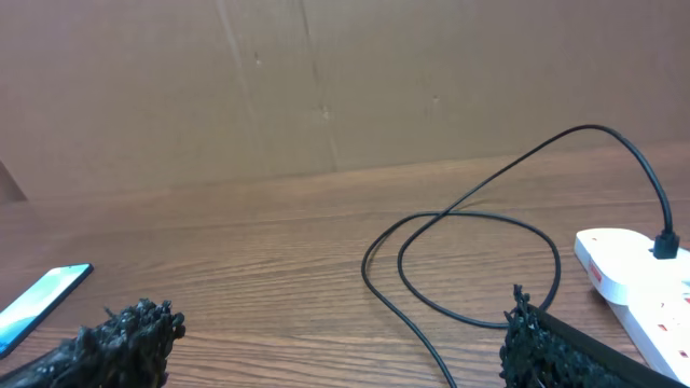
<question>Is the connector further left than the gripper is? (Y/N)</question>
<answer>N</answer>
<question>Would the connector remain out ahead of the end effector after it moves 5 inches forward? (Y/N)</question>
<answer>Y</answer>
